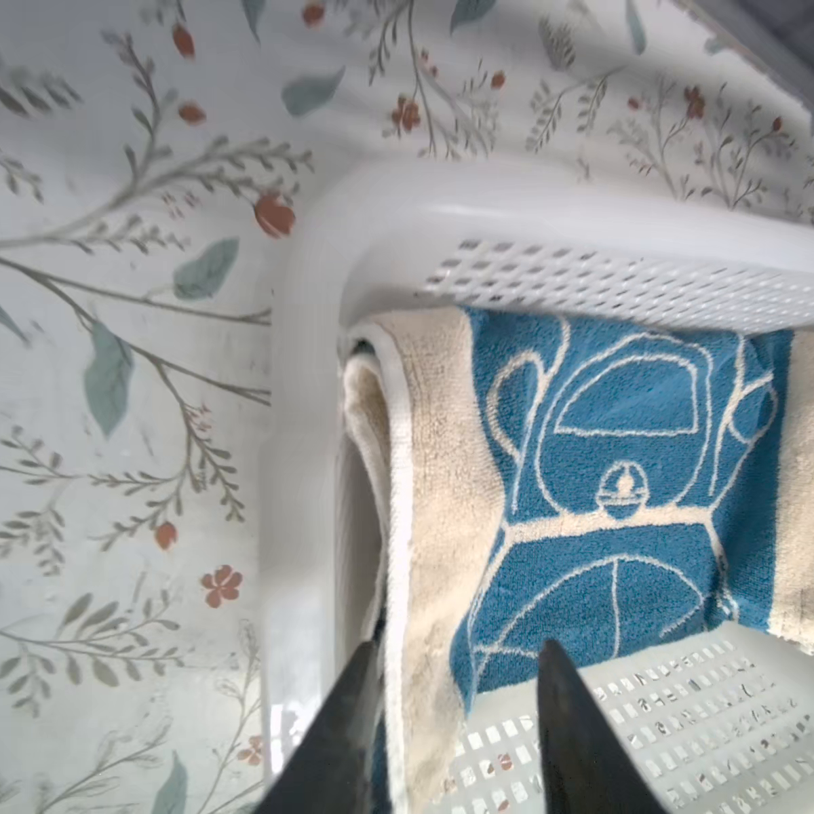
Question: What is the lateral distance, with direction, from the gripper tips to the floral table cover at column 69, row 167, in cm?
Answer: 13.6 centimetres left or so.

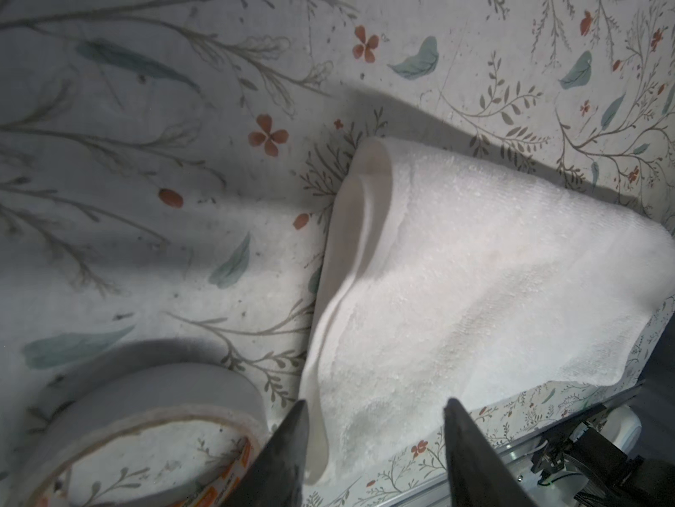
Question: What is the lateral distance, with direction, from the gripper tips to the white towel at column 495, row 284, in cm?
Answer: 8.4 centimetres right or so.

